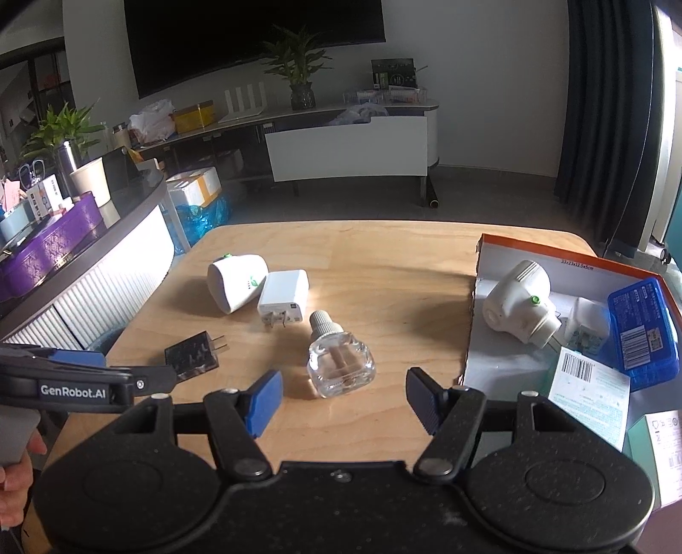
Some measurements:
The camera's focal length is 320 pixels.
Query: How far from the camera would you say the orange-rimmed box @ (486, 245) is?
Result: Measured from the camera, the orange-rimmed box @ (486, 245) is 291 millimeters away.
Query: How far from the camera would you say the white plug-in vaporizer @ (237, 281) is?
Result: Measured from the camera, the white plug-in vaporizer @ (237, 281) is 290 millimeters away.
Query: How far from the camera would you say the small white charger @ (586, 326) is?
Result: Measured from the camera, the small white charger @ (586, 326) is 208 millimeters away.
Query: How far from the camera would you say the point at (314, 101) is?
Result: Measured from the camera, the point at (314, 101) is 1168 millimeters away.
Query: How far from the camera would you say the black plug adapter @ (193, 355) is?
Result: Measured from the camera, the black plug adapter @ (193, 355) is 247 millimeters away.
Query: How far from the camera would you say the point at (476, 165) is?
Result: Measured from the camera, the point at (476, 165) is 1405 millimeters away.
